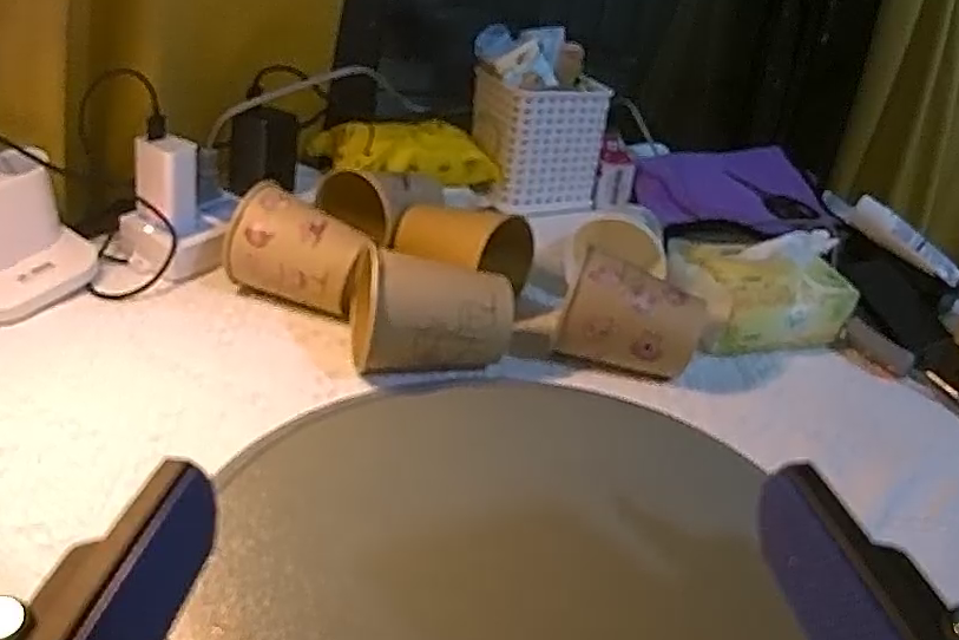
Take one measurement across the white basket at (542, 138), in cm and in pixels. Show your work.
Real span ~ 11.7 cm
Opposite edges: (474, 136), (600, 149)
Span in the image = sqrt((600 - 474)**2 + (149 - 136)**2) = 127 px
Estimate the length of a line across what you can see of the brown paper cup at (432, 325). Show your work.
Real span ~ 6.2 cm
Opposite edges: (432, 261), (432, 370)
Span in the image = 370 - 261 = 109 px
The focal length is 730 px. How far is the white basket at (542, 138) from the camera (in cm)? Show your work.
Depth = focal length * real span / span in the image = 730 * 11.7 / 127 = 67.3 cm
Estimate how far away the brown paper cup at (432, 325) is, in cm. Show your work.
Depth = focal length * real span / span in the image = 730 * 6.2 / 109 = 41.5 cm
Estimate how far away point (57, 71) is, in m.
0.427
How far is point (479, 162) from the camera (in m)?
0.641
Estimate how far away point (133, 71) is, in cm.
45.3
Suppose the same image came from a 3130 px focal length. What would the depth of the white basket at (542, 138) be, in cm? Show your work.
Depth = focal length * real span / span in the image = 3130 * 11.7 / 127 = 288.4 cm
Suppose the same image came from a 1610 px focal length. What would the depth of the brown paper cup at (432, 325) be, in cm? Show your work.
Depth = focal length * real span / span in the image = 1610 * 6.2 / 109 = 91.6 cm
